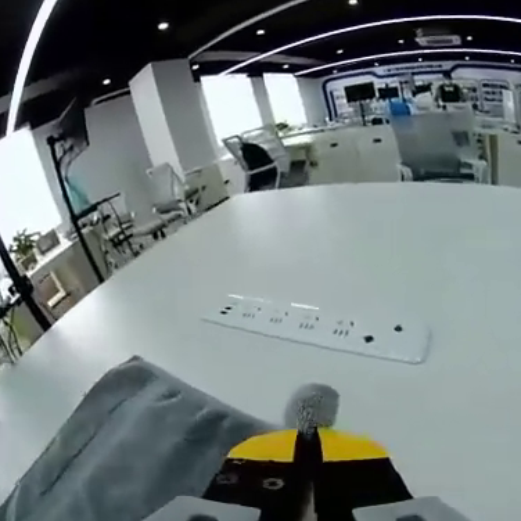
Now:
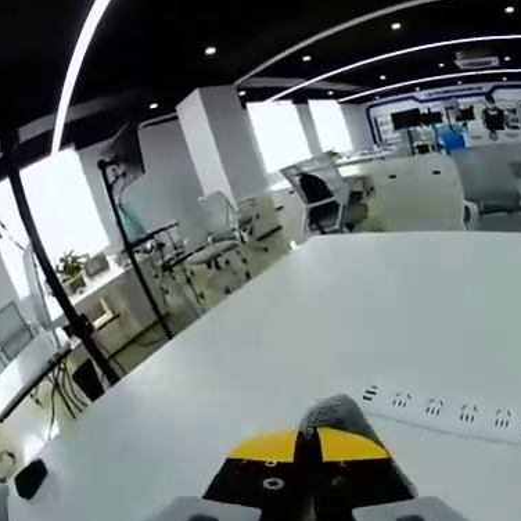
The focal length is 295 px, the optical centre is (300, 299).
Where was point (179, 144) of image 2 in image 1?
[130, 119]
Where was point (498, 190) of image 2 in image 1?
[439, 157]
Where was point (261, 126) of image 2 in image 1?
[213, 100]
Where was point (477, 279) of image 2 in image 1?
[365, 217]
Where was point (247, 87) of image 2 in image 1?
[200, 61]
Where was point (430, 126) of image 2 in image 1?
[386, 101]
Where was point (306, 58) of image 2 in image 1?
[261, 32]
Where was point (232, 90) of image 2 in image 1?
[185, 64]
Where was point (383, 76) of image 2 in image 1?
[340, 51]
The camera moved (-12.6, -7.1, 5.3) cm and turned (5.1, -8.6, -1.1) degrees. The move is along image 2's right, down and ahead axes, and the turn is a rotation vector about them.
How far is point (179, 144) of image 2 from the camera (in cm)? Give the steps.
Match in image 1: (130, 119)
Lens distortion: too large to triangulate
Estimated depth ≈ 434.4 cm
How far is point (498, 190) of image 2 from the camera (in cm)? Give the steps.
Match in image 1: (439, 157)
Lens distortion: too large to triangulate
Estimated depth ≈ 160.1 cm
